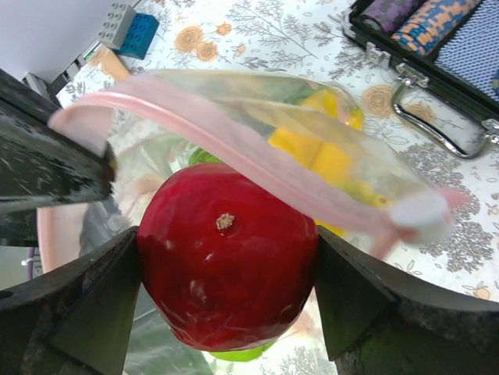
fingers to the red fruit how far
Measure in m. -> roughly 0.043 meters
